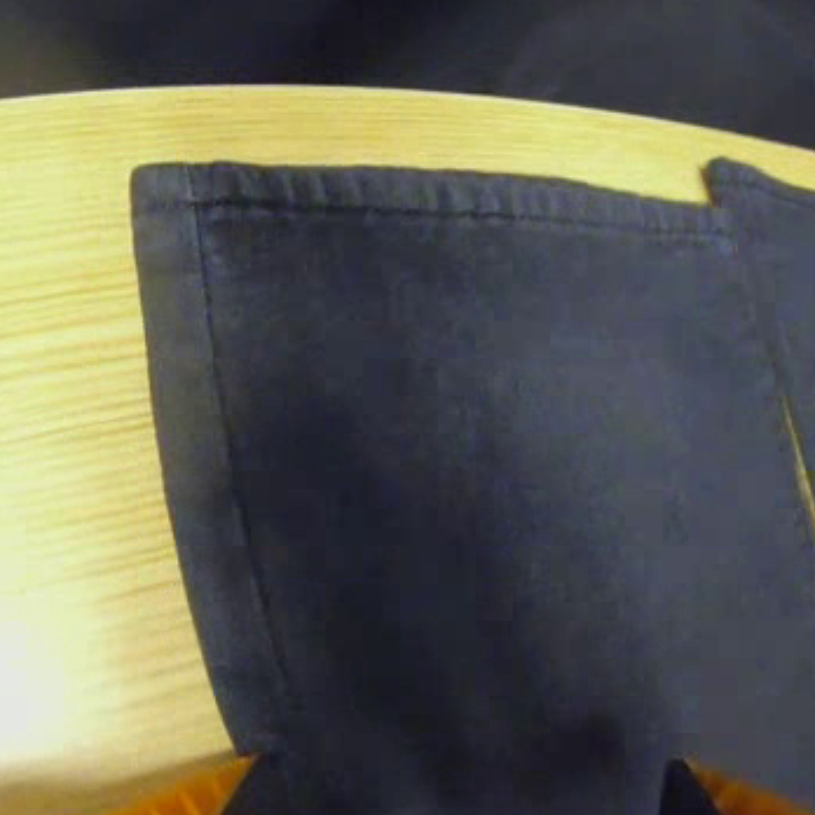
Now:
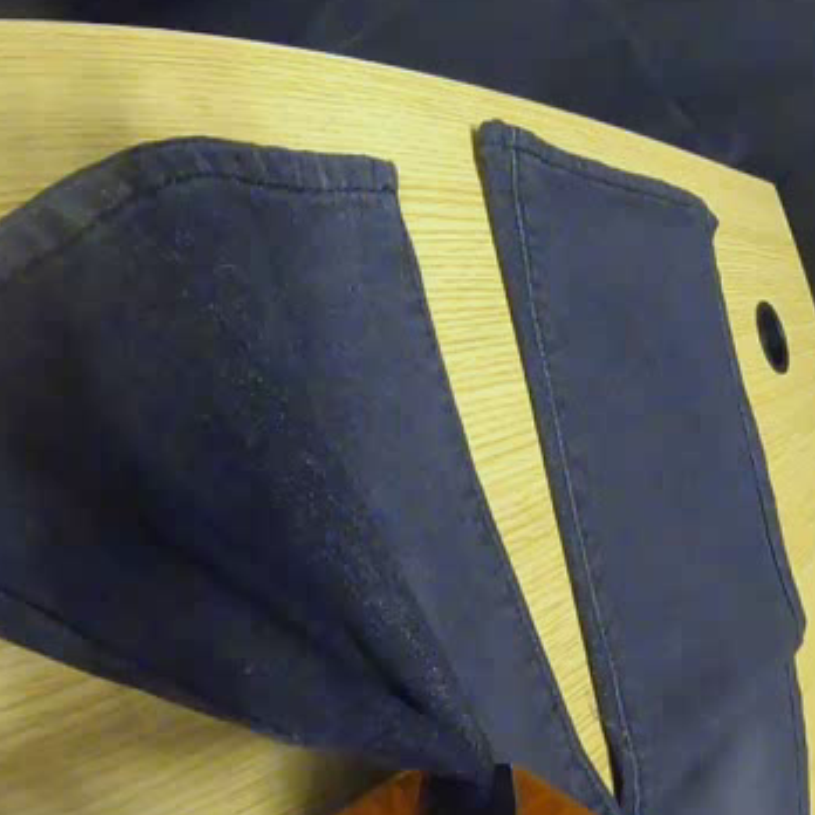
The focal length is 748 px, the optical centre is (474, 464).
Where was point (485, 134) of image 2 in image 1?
[714, 173]
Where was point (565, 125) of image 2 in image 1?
[785, 157]
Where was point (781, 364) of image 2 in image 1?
out of view
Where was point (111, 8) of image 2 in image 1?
[309, 79]
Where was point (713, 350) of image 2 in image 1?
out of view
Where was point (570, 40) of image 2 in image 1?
[762, 72]
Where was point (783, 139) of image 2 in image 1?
out of view
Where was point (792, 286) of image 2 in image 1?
out of view
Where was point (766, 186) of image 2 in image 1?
out of view
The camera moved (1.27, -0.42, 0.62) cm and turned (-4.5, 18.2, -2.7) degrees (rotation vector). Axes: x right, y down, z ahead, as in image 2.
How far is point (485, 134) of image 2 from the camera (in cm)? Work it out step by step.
Same point in image 1: (714, 173)
Lens distortion: too large to triangulate
Depth by eye: about 30.6 cm
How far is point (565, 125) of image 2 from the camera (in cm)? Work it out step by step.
Same point in image 1: (785, 157)
Lens distortion: too large to triangulate
Depth by eye: about 37.8 cm
